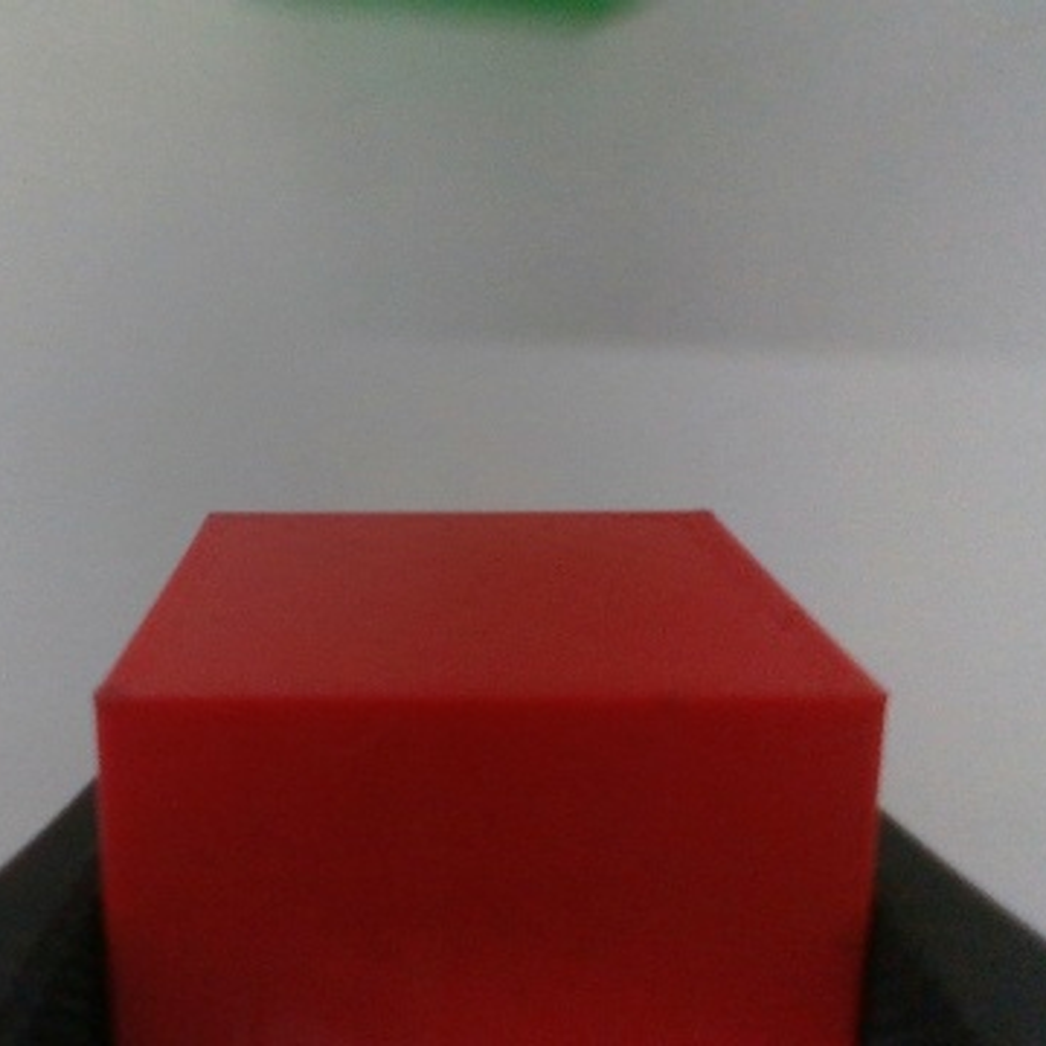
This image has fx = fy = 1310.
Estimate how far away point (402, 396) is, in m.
0.195
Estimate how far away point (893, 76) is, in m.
0.185
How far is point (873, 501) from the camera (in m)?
0.198
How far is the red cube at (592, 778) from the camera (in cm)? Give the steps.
Actual size ~ 5.6 cm
Endpoints: (97, 778), (876, 778)
Size in pixels = 876 - 97 = 779 px
Depth = focal length * actual size / size in pixels = 1310 * 5.6 / 779 = 9.4 cm
